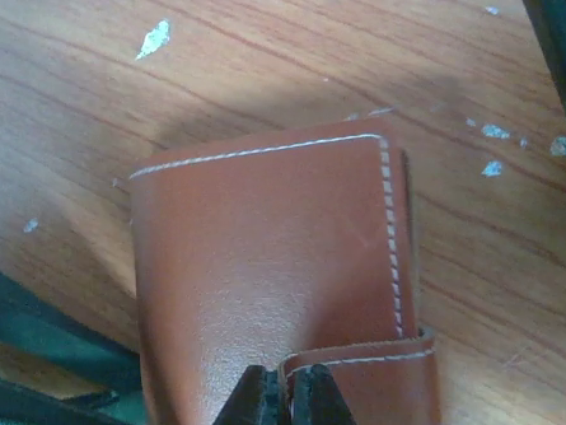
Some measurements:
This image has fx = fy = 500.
- What is the distance between the camera and pixel <83, 208>?
- 15.4 cm, roughly.
- Measured from the camera, is pixel <85, 376> farther than pixel <506, 410>? Return a boolean.
- True
- Which one is deeper in the image, pixel <351, 45> or pixel <59, 285>?
- The more distant is pixel <59, 285>.
- Work out how far pixel <279, 349> is from the camera's viewpoint.
- Somewhere near 11.8 cm.
- Estimate, in the real 3D scene, the distance from pixel <351, 45> to pixel <312, 355>.
- They're about 7.9 cm apart.
